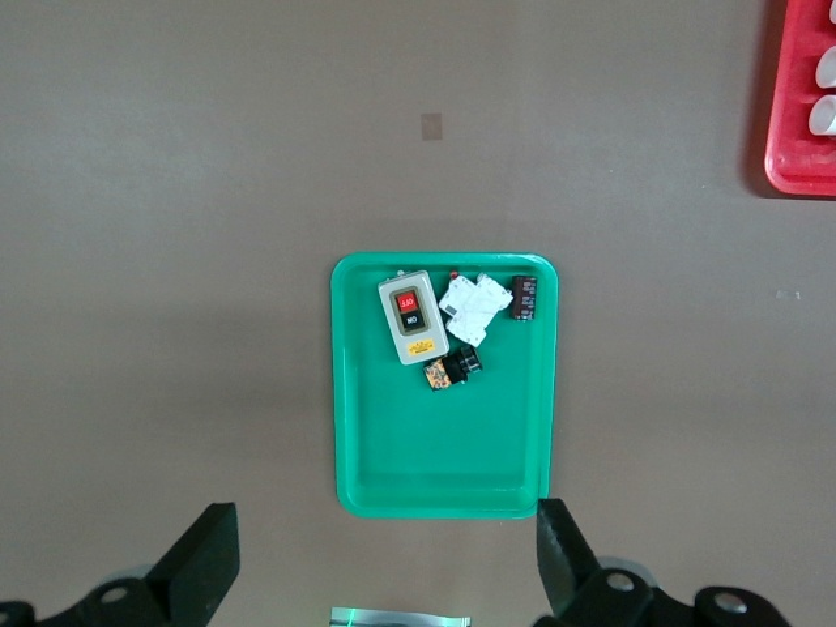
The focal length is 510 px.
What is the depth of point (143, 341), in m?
0.631
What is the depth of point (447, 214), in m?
0.599
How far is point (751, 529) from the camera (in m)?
0.667
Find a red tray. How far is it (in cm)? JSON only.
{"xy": [800, 162], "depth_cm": 58.5}
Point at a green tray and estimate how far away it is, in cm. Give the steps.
Pixel: (460, 451)
Opposite edges: (444, 252), (444, 517)
Apparent size = 517 - 252 = 265 px
Real size ≈ 33.2 cm
Distance = focal length · real size / apparent size = 510 · 33.2 / 265 = 63.9 cm
